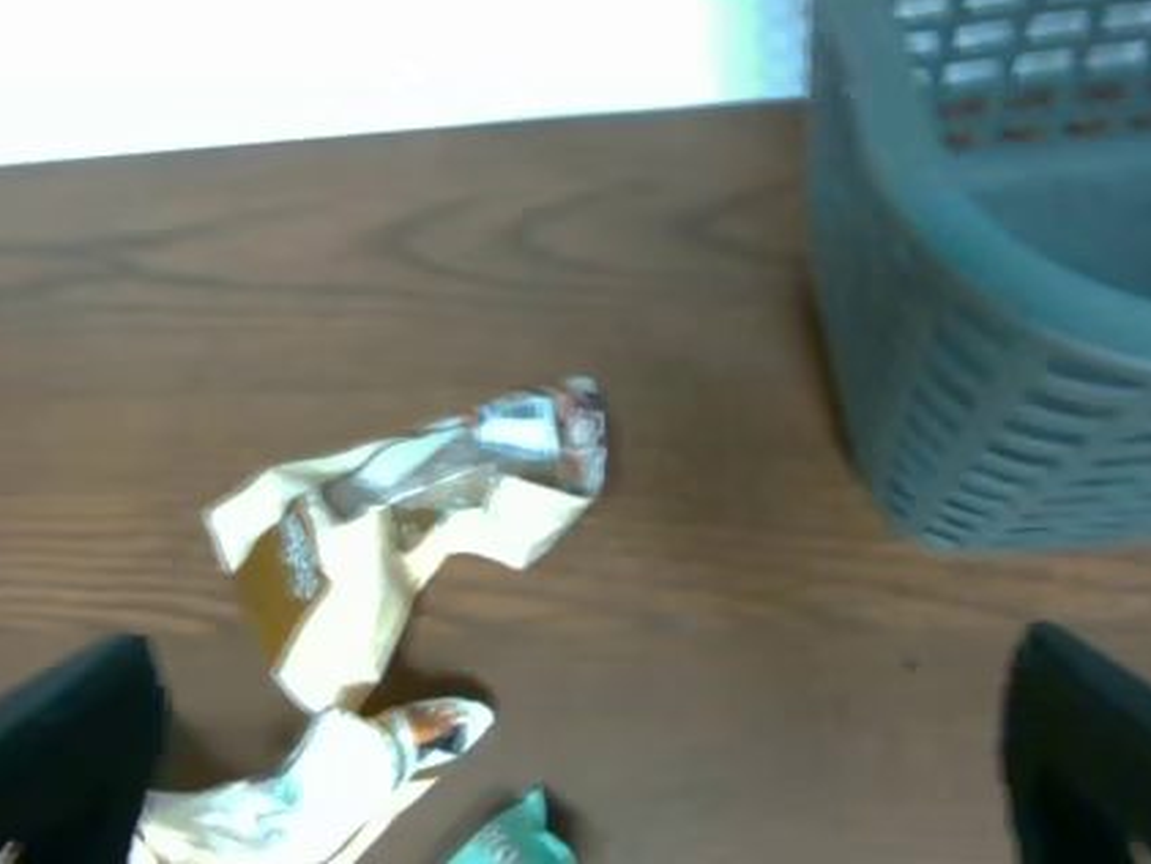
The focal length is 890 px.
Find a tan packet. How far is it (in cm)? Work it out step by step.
Location: (343, 526)
Endpoints: (246, 617), (605, 455)
Apparent size = √((605 − 246)² + (617 − 455)²) = 394 px
True size ≈ 20.2 cm
Depth = focal length × true size / apparent size = 890 × 20.2 / 394 = 45.6 cm
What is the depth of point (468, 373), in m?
0.524
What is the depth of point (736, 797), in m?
0.398
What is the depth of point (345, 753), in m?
0.376
